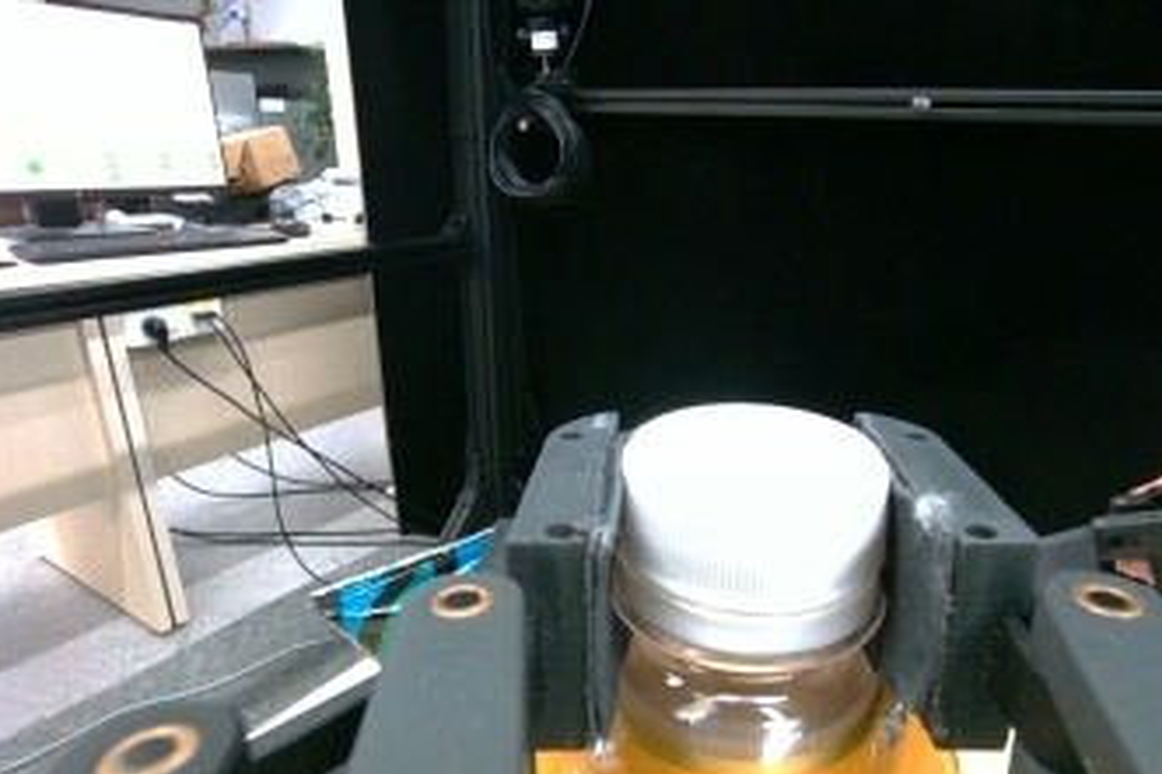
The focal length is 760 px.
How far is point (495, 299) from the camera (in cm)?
140.7
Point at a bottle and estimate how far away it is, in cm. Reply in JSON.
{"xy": [764, 744], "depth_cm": 7.9}
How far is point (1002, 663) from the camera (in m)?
0.074
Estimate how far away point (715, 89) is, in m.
1.174
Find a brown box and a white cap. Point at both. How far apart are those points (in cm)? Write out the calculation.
Brown box: at (260, 162), depth ≈ 178.9 cm
White cap: at (708, 558), depth ≈ 7.3 cm
Gap in the image plane ≈ 116.1 cm
Depth gap = 178.9 - 7.3 = 171.6 cm
Straight-line distance = √(gap in the image plane² + depth gap²) = √(116.1² + 171.6²) = 207.2 cm
